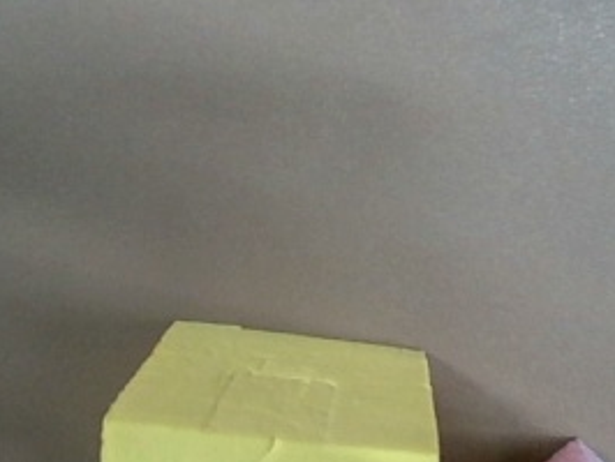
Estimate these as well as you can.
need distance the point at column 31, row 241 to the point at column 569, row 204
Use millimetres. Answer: Around 129 millimetres.
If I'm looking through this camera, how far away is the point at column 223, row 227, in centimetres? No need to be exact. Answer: Around 21 centimetres.
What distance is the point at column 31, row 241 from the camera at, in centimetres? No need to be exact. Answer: Around 22 centimetres.
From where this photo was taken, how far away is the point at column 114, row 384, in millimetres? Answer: Around 225 millimetres.
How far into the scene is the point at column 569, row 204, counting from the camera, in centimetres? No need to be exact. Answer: Around 21 centimetres.
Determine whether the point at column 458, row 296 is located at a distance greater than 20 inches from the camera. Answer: No.
